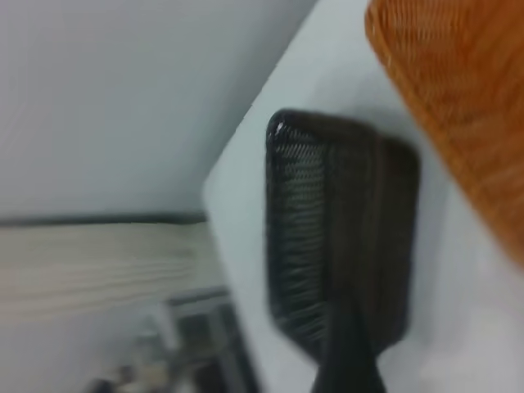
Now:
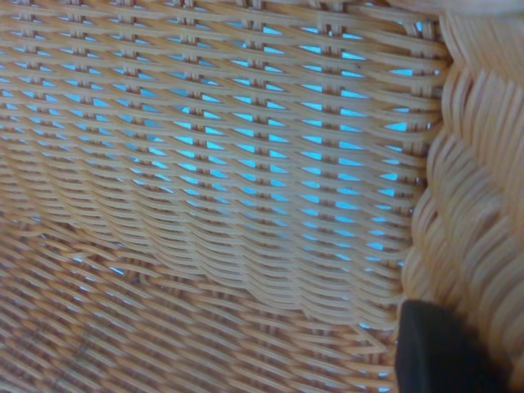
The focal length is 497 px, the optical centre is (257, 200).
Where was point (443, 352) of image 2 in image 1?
on the gripper
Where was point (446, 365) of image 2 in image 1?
on the gripper
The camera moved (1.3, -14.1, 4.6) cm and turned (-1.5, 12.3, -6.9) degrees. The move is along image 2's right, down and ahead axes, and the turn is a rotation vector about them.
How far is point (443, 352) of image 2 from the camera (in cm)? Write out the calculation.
Same point in image 1: it moves with the camera, so can't triangulate
Depth ~ 9.7 cm
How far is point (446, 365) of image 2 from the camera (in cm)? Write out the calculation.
Same point in image 1: it moves with the camera, so can't triangulate
Depth ~ 9.3 cm
